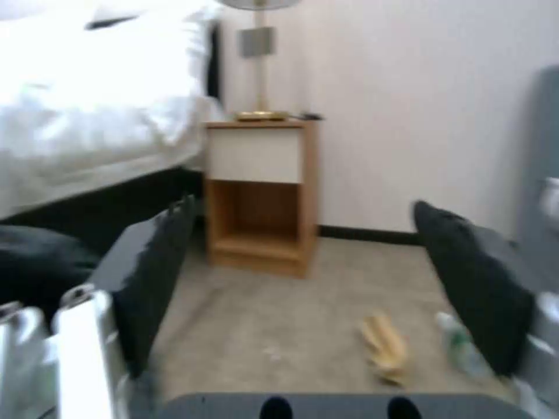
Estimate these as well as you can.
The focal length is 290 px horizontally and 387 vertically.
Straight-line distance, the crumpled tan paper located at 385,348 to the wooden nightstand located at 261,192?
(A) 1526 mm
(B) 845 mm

(B)

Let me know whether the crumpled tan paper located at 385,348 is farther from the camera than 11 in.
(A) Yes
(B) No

(A)

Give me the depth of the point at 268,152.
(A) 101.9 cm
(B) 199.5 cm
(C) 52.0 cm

(A)

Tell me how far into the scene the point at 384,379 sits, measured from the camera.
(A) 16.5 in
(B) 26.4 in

(B)

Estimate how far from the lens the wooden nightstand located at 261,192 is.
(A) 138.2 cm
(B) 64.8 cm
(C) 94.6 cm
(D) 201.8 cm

(A)

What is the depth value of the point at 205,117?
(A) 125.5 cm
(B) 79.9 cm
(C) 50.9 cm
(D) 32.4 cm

(A)

